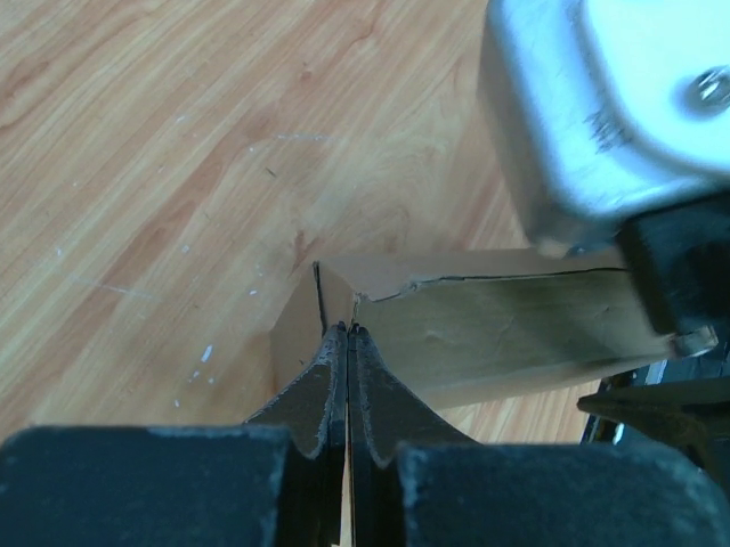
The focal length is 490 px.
Q: in the picture how much farther away pixel (x=238, y=90) is than pixel (x=148, y=255)
A: Roughly 4.3 cm
Q: How far off is pixel (x=160, y=189) from pixel (x=238, y=90)?
A: Roughly 7.7 cm
Q: camera to pixel (x=726, y=455) distance pls
A: Roughly 11.6 cm
Q: Pixel (x=427, y=356) or pixel (x=589, y=304): which one is nearer the camera?
A: Pixel (x=427, y=356)
Q: how far pixel (x=726, y=455) from pixel (x=427, y=356)
A: Roughly 8.8 cm
Q: Depth of pixel (x=160, y=189) from the viewer?
A: Roughly 25.1 cm
Q: From where this photo was taken, how far away is pixel (x=155, y=336)?
A: Roughly 23.0 cm
